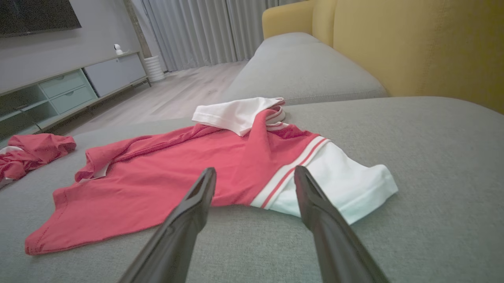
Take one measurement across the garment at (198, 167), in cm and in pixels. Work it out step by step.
Real size: about 37.4 cm
Opposite edges: (56, 190), (320, 148)
Size in the image = sqrt((320 - 56)^2 + (190 - 148)^2) = 267 px
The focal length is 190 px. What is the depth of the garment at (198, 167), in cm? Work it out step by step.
Distance = focal length * real size / size in the image = 190 * 37.4 / 267 = 26.6 cm
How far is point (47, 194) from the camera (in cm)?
29.8
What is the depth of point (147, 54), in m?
3.01
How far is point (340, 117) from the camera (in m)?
0.34
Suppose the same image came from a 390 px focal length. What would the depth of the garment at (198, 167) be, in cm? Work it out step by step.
Distance = focal length * real size / size in the image = 390 * 37.4 / 267 = 54.6 cm
